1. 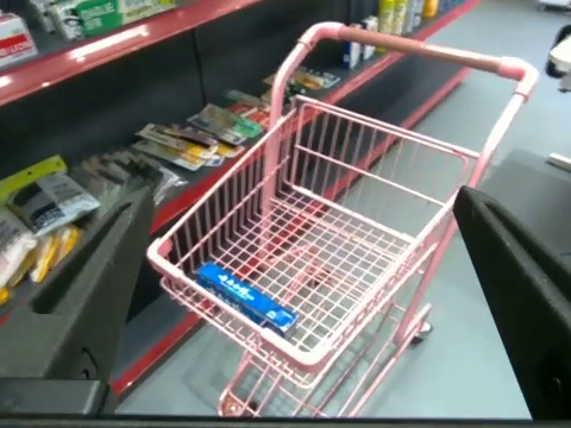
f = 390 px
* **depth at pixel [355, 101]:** 1.83 meters
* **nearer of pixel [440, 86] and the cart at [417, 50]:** The cart at [417, 50]
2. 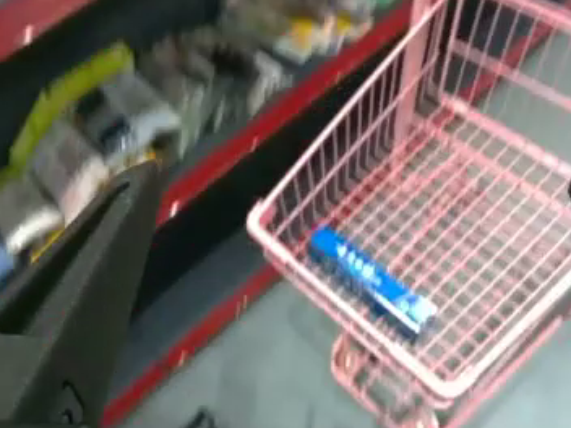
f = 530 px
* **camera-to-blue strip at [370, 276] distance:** 0.70 meters
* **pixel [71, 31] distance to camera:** 1.01 meters
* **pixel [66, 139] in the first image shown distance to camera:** 1.02 meters
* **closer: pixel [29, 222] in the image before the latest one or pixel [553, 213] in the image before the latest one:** Pixel [29, 222] in the image before the latest one
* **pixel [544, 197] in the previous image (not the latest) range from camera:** 1.68 meters
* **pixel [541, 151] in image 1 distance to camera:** 1.90 meters
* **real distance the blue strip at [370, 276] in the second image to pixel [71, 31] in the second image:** 0.73 meters
